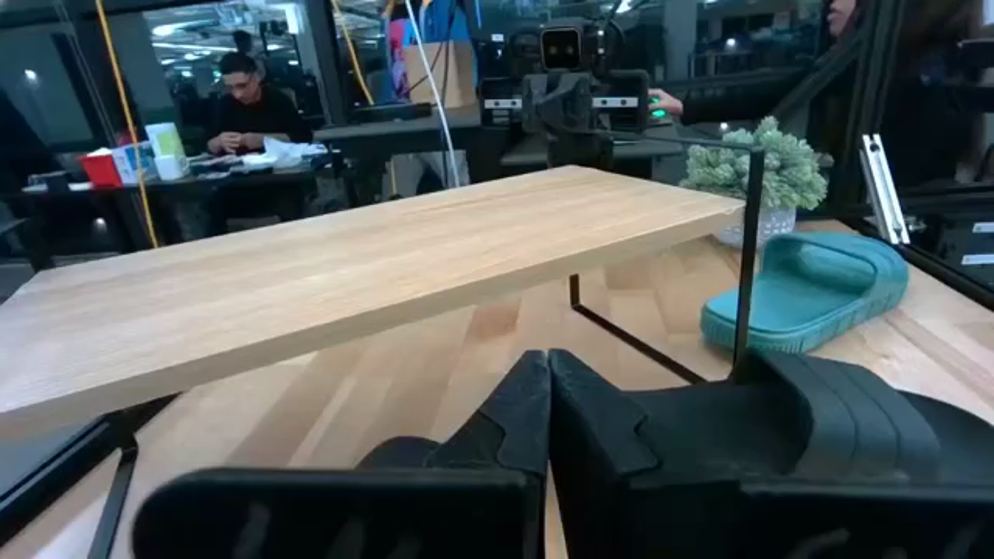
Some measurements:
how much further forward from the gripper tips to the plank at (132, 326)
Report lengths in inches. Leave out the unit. 4.3
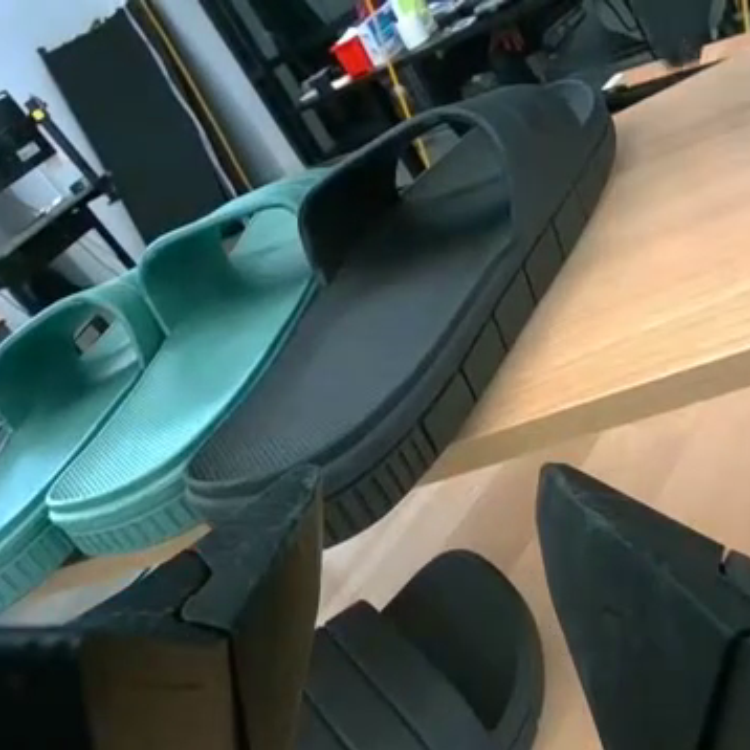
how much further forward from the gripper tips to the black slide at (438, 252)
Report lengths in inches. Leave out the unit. 6.0
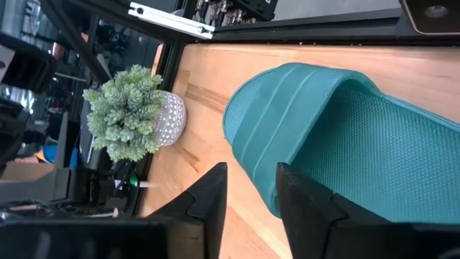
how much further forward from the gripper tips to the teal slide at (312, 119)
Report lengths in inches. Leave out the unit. 1.4
